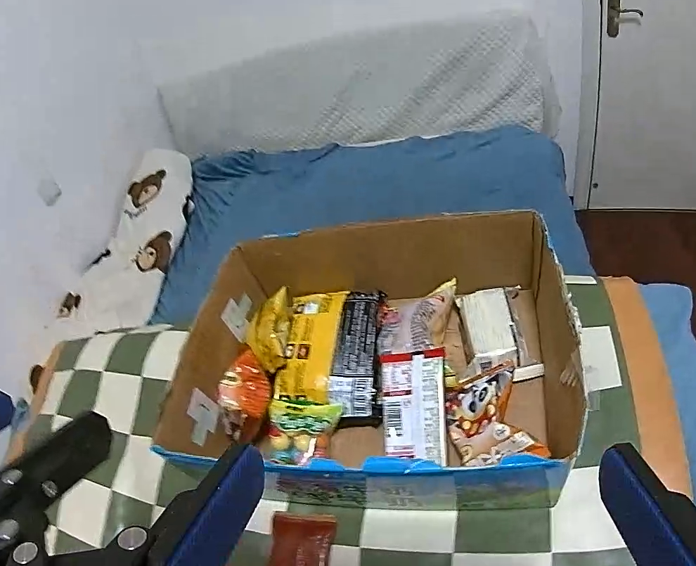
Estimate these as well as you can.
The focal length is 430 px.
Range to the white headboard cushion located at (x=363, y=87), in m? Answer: 1.544 m.
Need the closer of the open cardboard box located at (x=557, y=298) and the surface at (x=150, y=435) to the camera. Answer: Looks like the open cardboard box located at (x=557, y=298).
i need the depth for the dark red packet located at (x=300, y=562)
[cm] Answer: Close to 33.0 cm.
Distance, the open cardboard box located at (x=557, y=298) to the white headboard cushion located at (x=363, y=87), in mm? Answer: They're about 1437 mm apart.
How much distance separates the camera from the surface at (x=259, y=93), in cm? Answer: The camera is 161.8 cm from the surface at (x=259, y=93).
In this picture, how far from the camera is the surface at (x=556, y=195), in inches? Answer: Estimated at 46.1 in.
